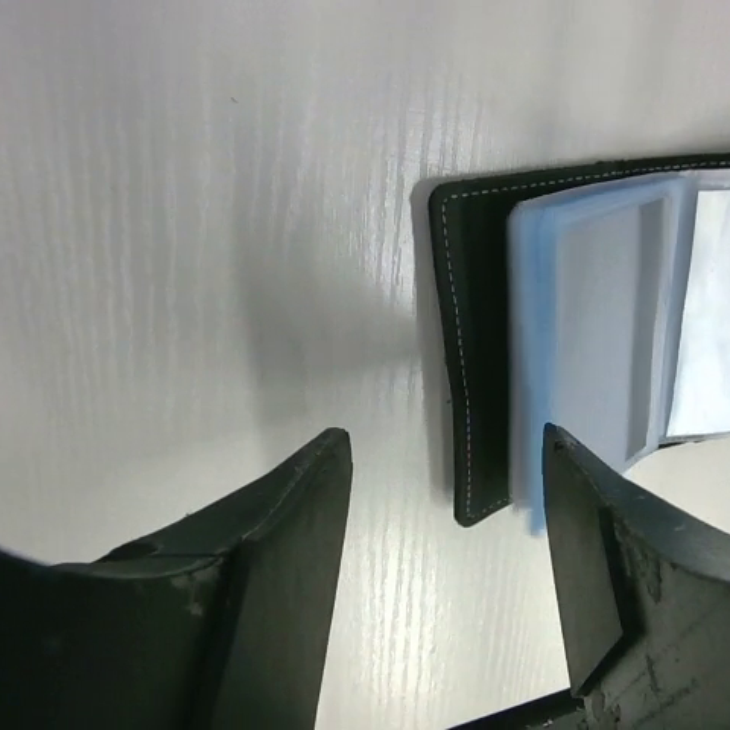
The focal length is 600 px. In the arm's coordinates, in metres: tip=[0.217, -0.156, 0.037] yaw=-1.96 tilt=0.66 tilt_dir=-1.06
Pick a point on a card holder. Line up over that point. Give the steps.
Card holder: pixel (469, 209)
Spot straight below the gripper: (407, 403)
Error right in the image ≈ 0.017 m
Error up in the image ≈ 0.054 m
Image right, in the arm's axes = (cos(yaw), sin(yaw)) = (cos(-1.96), sin(-1.96)) = (-0.379, -0.925)
Image up, in the arm's axes = (-sin(yaw), cos(yaw)) = (0.925, -0.379)
Move = error right * image right + error up * image up = 0.017 * (-0.379, -0.925) + 0.054 * (0.925, -0.379) = (0.044, -0.036) m
New position = tip + move = (0.217, -0.156) + (0.044, -0.036) = (0.261, -0.192) m
Length of the move = sqrt(0.044^2 + (-0.036)^2) = 0.057 m
Lined up to begin with (within 0.02 m)? 0.057 >= 0.02, so no
